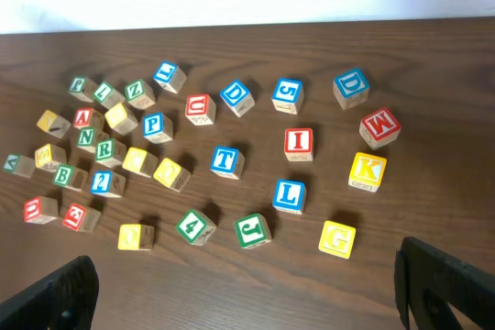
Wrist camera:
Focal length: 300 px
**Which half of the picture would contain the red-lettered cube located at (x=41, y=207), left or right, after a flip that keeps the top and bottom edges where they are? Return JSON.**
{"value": "right"}

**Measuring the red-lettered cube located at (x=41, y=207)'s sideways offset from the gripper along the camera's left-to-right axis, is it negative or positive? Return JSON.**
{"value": "negative"}

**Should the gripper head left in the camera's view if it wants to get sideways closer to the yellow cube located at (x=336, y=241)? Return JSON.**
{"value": "no"}

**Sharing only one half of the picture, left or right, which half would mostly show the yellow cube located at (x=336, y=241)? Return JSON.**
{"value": "right"}

